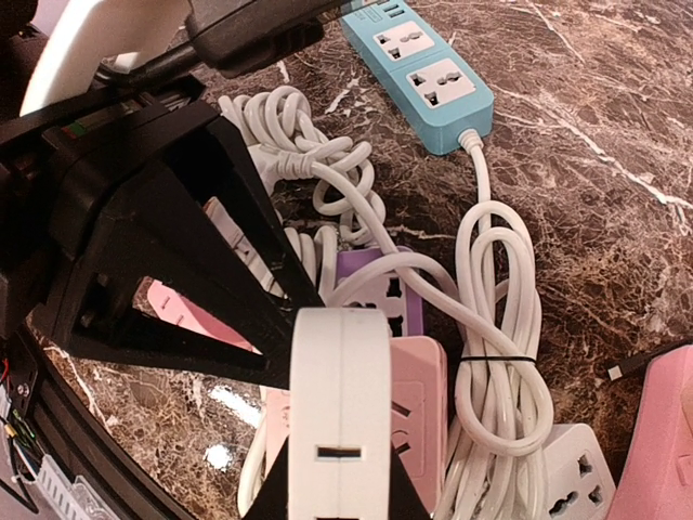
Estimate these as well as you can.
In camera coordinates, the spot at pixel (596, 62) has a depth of 21.2 centimetres.
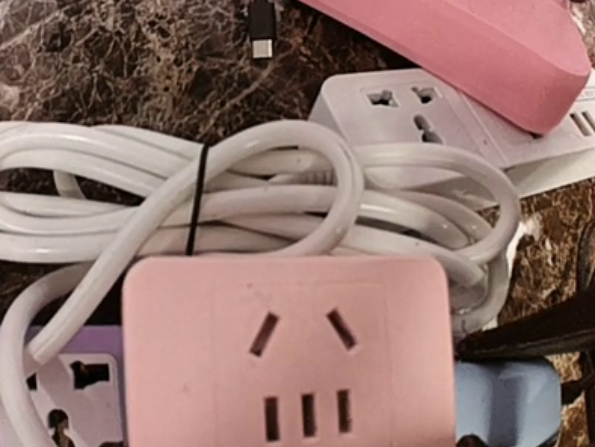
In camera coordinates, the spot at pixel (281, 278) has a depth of 8.4 centimetres.
